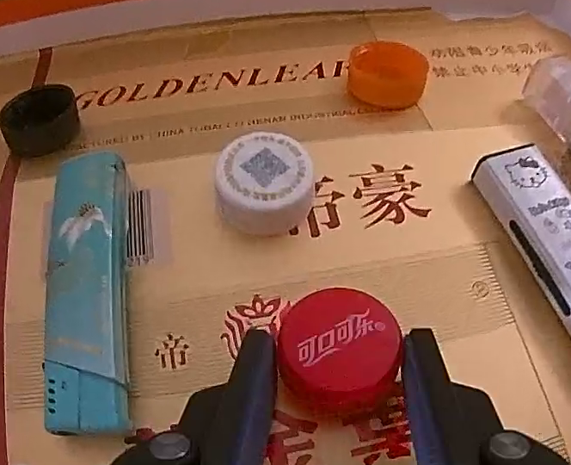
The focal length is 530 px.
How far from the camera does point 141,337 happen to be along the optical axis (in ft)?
0.451

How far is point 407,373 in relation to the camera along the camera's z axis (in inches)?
4.31

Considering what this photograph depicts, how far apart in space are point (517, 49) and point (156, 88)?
0.161m

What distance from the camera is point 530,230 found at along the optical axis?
0.145 m

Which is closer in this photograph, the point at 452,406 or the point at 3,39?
the point at 452,406

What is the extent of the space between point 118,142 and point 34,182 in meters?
0.033

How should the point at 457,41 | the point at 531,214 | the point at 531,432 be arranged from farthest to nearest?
the point at 457,41 > the point at 531,214 > the point at 531,432

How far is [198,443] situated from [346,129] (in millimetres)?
126

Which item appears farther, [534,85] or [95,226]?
[534,85]

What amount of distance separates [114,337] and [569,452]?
122mm

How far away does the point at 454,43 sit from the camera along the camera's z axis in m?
0.218

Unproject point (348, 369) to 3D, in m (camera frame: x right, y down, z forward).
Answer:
(0.014, 0.031, 0.115)

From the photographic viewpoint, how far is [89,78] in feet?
0.658

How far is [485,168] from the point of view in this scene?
0.158m

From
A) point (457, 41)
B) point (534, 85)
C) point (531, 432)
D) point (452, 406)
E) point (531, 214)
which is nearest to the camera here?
point (452, 406)

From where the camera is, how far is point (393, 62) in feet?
0.619

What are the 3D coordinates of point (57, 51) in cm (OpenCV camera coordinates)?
(-10.5, -7.9, 21.3)

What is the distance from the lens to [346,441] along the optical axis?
0.404ft

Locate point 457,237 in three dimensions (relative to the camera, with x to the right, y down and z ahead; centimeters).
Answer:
(5.2, 0.2, 15.5)

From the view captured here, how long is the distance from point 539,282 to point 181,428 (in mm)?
111

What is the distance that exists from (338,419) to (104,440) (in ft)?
0.196

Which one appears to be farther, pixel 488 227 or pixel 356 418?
pixel 488 227

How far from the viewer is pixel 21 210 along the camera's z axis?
15.6cm
